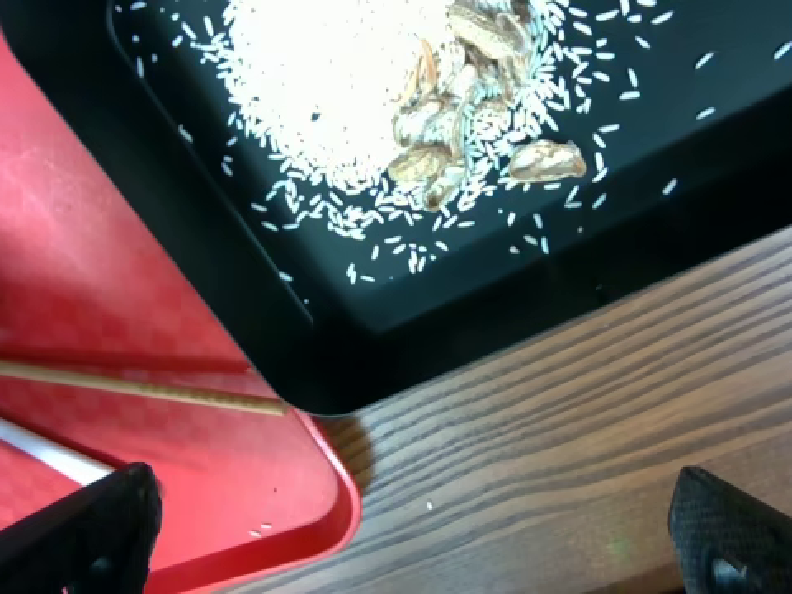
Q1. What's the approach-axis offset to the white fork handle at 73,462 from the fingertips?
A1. Approx. 6 inches.

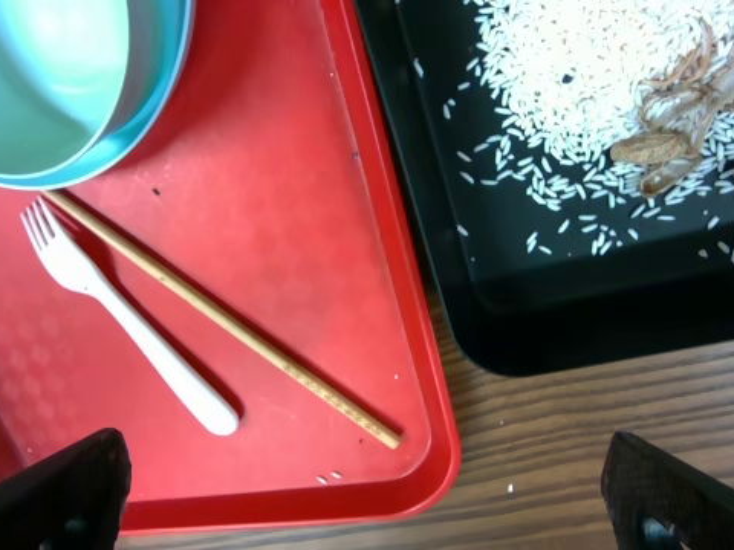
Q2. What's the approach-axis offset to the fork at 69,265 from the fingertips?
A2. Approx. 6 inches.

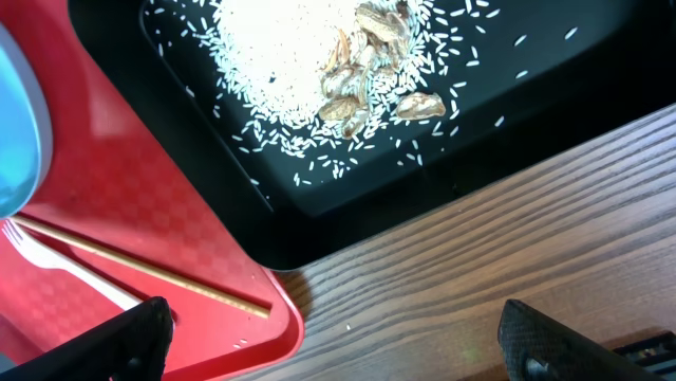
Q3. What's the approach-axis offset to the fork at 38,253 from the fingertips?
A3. Approx. 6 inches.

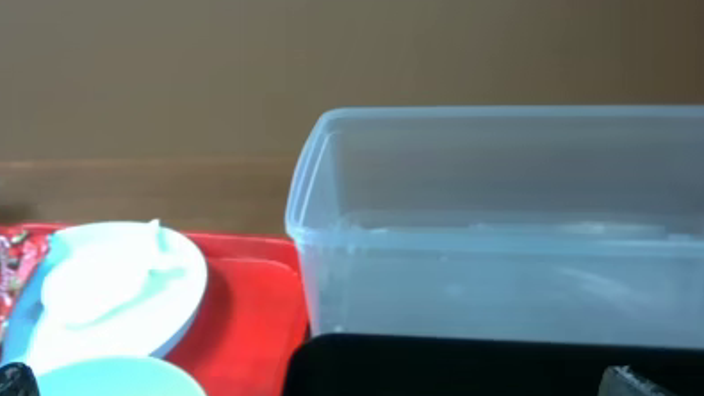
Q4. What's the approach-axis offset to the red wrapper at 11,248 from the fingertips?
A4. Approx. 12 inches.

